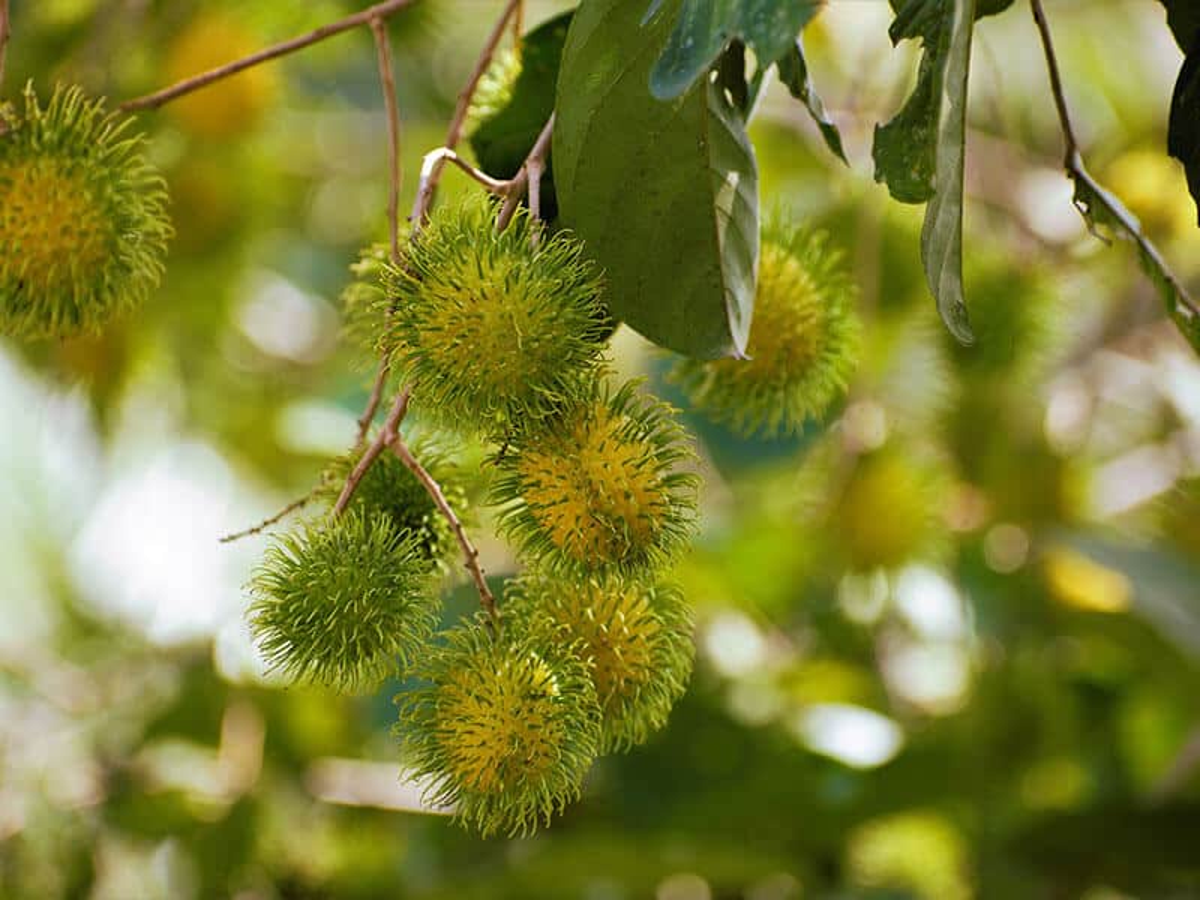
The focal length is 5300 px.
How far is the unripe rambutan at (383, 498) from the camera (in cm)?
131.6
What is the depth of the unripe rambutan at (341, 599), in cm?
127.2
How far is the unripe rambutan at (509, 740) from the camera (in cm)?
126.5
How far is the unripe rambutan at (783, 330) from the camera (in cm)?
134.6
